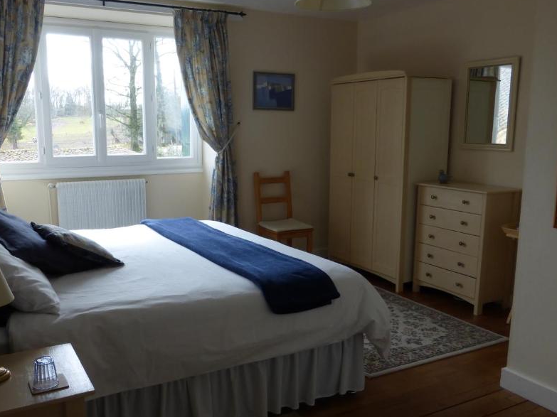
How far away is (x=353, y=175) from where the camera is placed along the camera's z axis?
16.1 ft

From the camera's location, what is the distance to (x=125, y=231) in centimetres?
357

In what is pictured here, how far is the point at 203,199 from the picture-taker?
512 centimetres

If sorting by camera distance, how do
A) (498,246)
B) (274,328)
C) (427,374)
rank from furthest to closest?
1. (498,246)
2. (427,374)
3. (274,328)

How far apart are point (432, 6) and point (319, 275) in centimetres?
321

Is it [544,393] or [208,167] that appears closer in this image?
[544,393]

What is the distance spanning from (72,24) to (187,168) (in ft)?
5.26

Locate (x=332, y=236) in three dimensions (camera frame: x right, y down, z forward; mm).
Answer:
(537, 278, 5250)

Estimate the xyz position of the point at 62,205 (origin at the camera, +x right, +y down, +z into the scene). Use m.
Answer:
(-1.84, -0.02, 4.37)

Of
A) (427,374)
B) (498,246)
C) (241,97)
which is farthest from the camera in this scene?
(241,97)

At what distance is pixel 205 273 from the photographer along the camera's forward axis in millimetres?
2559

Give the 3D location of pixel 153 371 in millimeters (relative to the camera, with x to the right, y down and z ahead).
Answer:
(-508, 663, 2087)

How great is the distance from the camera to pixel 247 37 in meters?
4.90

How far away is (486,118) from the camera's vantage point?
4.30 meters

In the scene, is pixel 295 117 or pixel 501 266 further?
pixel 295 117

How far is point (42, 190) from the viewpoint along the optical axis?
4.35 m

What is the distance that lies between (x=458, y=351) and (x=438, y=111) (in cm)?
206

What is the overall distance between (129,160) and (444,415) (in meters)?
3.42

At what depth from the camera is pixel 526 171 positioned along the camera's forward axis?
8.83 feet

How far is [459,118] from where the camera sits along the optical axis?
4496 mm

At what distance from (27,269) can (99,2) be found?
2.77 meters

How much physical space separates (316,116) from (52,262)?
11.5ft
